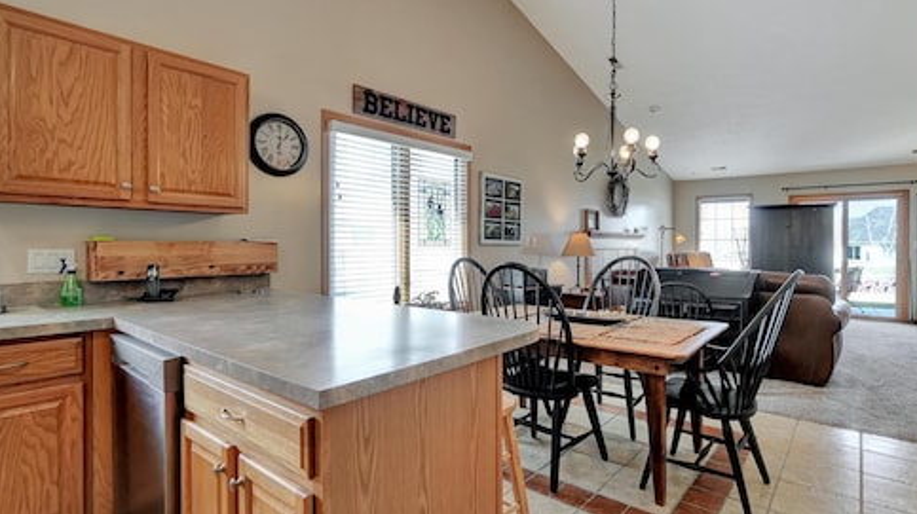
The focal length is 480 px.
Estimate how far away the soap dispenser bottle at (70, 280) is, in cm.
212.1
